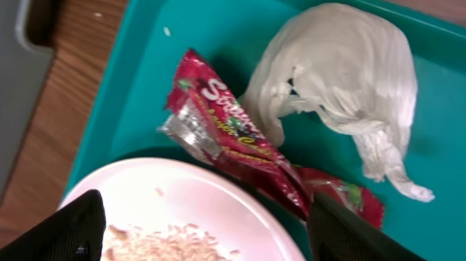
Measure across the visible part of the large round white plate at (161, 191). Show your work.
True size ≈ 12.6 cm
Edge pixels: (89, 175), (292, 239)
Size in the image = √((292 − 89)² + (239 − 175)²) = 213 px
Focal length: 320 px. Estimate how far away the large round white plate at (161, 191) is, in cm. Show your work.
Depth = focal length × true size / size in the image = 320 × 12.6 / 213 = 18.9 cm
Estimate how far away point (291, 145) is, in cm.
18.0
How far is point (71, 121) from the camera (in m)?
0.23
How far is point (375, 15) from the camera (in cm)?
14.7
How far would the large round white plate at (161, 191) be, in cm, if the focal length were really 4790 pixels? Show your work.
Depth = focal length × true size / size in the image = 4790 × 12.6 / 213 = 283.4 cm
